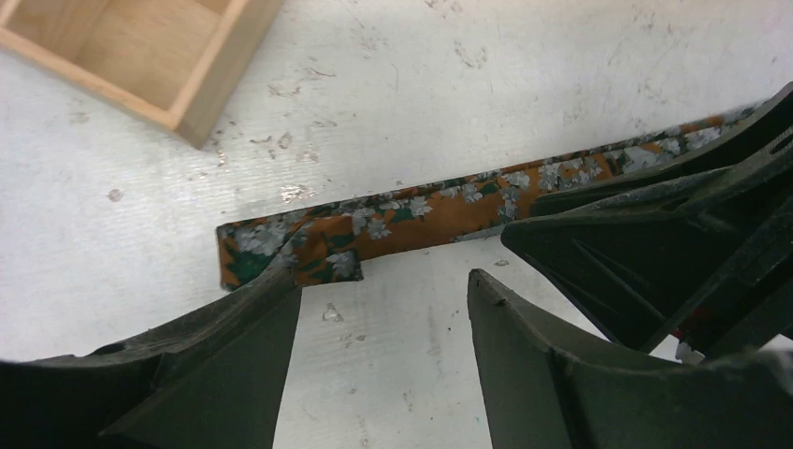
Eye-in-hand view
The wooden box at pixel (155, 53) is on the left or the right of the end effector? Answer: Looks like left.
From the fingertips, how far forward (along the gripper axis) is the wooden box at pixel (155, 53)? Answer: Something like 0.141 m.
